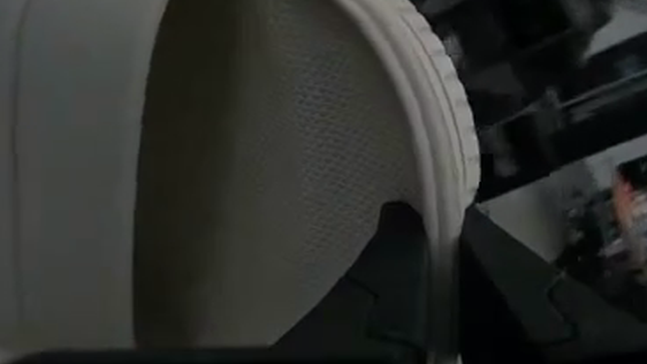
Input: Which is at a greater distance from the camera, the spot at (126, 113) or the spot at (644, 22)?
Output: The spot at (644, 22).
Input: ok so the spot at (418, 274) and the spot at (338, 149), which one is further away from the camera in this shot
Output: The spot at (338, 149).
Input: How far away does the spot at (336, 331) sit from the point where this was shot?
Output: 63 mm.
Input: What distance is the spot at (177, 292) from the camera at?
Output: 150 mm.
Input: Looking at this photo, what's the depth of the spot at (181, 89)?
Output: 139 mm.
Input: need distance the spot at (644, 22) to the spot at (336, 331)
Output: 4985 mm.
